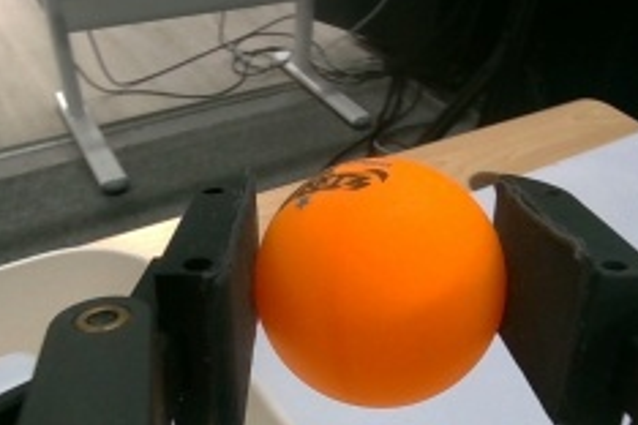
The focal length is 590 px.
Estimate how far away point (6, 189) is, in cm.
146.2
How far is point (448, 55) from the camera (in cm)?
181.9
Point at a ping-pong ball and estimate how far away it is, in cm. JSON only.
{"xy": [380, 273], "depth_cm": 9.6}
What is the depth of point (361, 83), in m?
2.093
